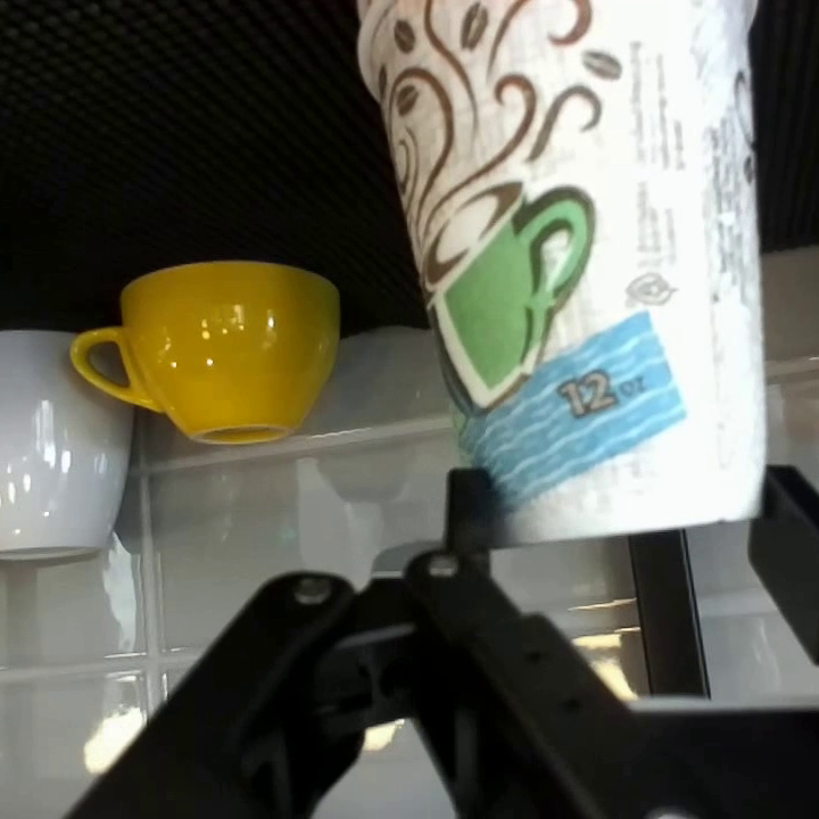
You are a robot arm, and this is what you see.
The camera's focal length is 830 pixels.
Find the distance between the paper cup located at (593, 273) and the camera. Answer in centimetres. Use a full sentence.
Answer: In this image, the depth of the paper cup located at (593, 273) is roughly 14.1 cm.
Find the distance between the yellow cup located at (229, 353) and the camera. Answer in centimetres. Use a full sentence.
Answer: In this image, the depth of the yellow cup located at (229, 353) is roughly 33.4 cm.
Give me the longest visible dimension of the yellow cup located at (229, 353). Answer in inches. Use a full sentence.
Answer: Physically, the yellow cup located at (229, 353) is about 4.5 in in length.
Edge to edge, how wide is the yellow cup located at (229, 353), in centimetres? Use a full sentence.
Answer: To fit around the yellow cup located at (229, 353), the fingers should spread 7.5 cm.
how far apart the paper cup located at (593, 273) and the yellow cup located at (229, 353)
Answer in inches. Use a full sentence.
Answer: In the real scene, the paper cup located at (593, 273) and the yellow cup located at (229, 353) are separated by 8.9 in, point to point.
